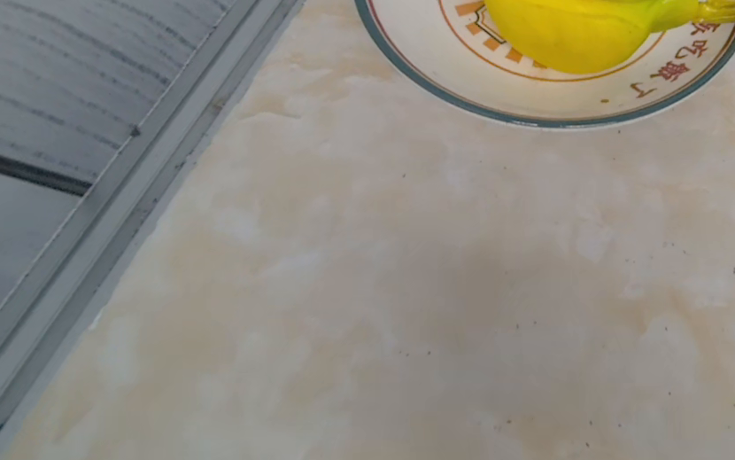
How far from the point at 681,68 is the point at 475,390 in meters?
0.16

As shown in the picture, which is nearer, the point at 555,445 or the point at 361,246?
the point at 555,445

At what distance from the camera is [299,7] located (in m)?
0.31

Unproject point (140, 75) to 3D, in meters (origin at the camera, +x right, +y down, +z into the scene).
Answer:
(-0.111, -0.077, 0.346)

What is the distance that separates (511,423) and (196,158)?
180 millimetres

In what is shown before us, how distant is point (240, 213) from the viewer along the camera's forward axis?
269mm

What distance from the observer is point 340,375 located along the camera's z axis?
0.23 meters

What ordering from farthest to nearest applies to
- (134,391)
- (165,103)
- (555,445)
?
(165,103), (134,391), (555,445)

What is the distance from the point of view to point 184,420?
9.45 inches

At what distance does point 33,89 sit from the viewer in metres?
0.30

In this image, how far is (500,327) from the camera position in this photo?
8.91 inches

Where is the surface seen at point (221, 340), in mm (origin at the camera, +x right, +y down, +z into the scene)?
(-49, 36, 249)

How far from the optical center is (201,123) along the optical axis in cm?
30.8

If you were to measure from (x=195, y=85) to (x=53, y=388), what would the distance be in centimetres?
14.8

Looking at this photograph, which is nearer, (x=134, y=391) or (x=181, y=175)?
(x=134, y=391)

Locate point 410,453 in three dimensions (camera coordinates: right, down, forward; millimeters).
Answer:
(17, 70, 217)

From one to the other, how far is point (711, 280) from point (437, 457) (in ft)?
0.40

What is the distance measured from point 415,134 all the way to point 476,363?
98 mm

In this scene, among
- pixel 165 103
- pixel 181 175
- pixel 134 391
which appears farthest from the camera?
pixel 165 103

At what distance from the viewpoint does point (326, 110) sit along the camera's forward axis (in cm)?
28.2

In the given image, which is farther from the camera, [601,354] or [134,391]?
[134,391]

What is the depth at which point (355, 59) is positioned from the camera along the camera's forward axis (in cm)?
29.1

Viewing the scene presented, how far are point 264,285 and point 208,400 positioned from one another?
40 millimetres
